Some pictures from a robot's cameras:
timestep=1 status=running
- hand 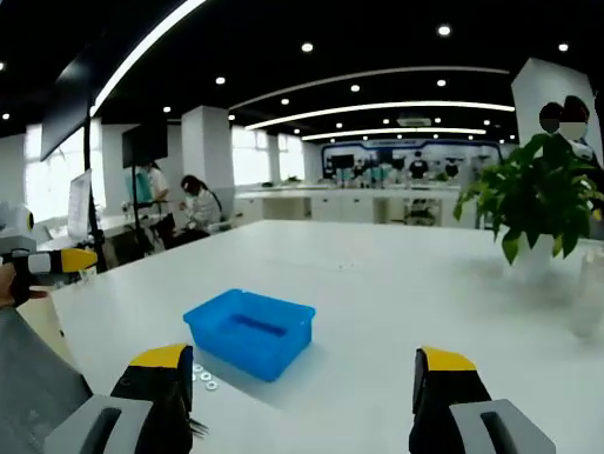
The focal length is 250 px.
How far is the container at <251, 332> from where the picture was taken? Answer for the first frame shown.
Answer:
Roughly 368 millimetres from the viewpoint.
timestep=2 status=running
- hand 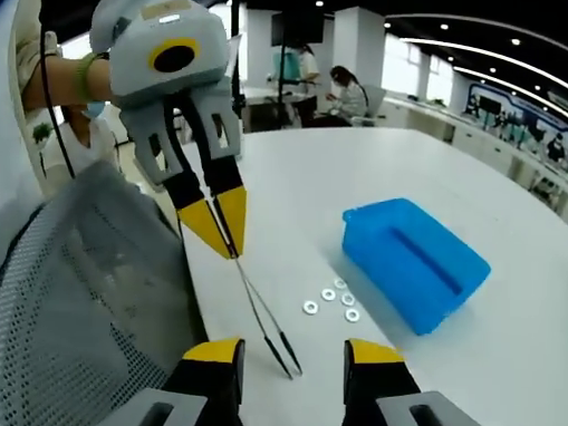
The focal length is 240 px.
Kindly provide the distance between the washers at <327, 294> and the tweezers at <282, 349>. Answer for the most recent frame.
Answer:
79 millimetres or so.
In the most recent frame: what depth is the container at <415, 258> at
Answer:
It's 277 millimetres away.
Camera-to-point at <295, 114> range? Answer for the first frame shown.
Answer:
About 4967 millimetres.
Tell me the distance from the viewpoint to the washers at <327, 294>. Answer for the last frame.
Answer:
236 millimetres.
